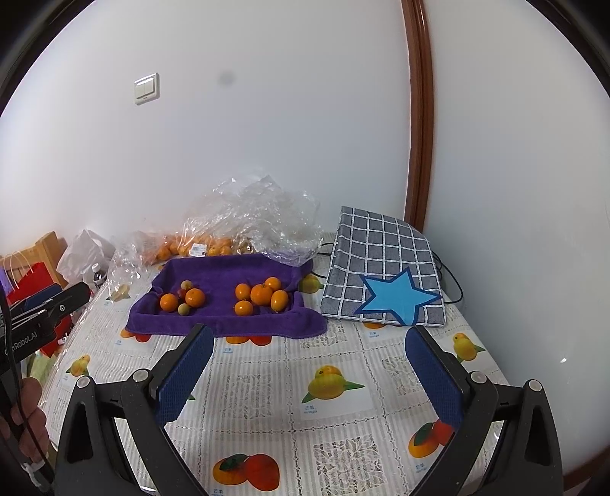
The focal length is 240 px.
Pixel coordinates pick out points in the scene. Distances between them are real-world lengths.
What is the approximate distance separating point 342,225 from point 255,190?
0.261 m

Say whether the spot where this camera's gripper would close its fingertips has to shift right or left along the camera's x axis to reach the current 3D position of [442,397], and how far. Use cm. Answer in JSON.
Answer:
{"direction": "right", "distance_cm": 5.0}

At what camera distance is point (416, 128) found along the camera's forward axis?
562 mm

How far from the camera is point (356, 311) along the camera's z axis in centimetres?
40.1

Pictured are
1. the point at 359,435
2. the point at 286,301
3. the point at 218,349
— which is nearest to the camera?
the point at 359,435

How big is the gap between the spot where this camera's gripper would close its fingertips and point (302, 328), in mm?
262

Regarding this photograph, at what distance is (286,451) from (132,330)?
1.210 ft

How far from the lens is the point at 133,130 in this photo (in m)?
0.487

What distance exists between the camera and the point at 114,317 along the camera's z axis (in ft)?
1.302

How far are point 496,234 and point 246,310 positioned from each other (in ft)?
1.735

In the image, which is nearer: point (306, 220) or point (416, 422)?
point (416, 422)

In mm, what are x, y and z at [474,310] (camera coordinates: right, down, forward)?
(399, 120, 460)

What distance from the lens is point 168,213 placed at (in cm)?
64.7

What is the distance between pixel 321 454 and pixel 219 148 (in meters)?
0.711

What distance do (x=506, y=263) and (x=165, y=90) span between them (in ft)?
3.159

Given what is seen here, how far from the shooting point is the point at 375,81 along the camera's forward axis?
20.13 inches

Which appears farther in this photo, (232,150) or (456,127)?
(232,150)

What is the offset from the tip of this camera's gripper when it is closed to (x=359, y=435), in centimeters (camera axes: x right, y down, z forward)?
(6.2, 18.4, 10.2)

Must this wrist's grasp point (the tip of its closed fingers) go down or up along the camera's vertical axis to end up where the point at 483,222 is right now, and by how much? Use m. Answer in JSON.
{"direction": "up", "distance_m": 0.121}

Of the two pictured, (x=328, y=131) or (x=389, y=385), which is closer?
(x=389, y=385)

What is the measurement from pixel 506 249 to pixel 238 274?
0.596 meters

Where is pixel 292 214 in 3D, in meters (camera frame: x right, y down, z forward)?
(-0.039, -0.106, 0.532)

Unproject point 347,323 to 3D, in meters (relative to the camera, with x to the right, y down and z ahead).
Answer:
(0.069, 0.112, 0.405)

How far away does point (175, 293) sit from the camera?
470 millimetres

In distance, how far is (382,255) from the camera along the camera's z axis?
0.521 metres

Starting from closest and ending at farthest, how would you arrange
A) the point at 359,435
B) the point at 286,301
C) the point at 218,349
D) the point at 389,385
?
the point at 359,435 < the point at 389,385 < the point at 218,349 < the point at 286,301

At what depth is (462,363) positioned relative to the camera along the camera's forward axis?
298 mm
